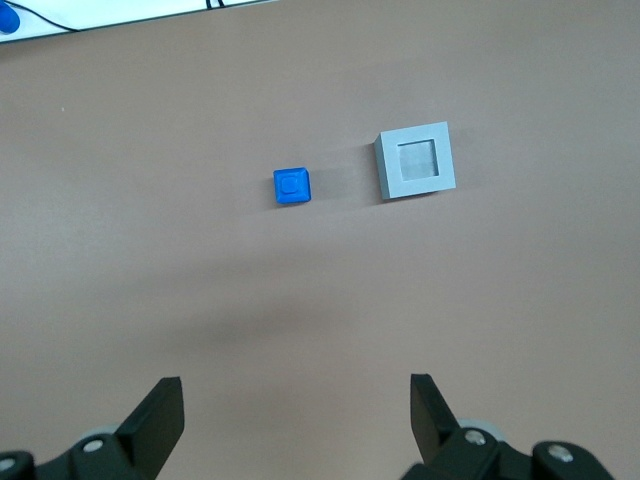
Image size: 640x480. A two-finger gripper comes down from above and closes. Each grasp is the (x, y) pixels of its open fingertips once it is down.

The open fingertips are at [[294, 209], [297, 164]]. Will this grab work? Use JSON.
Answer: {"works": true}

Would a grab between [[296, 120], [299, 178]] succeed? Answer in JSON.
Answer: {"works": false, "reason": "finger_hits_object"}

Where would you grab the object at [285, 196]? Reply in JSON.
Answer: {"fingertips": [[270, 189], [316, 184]]}

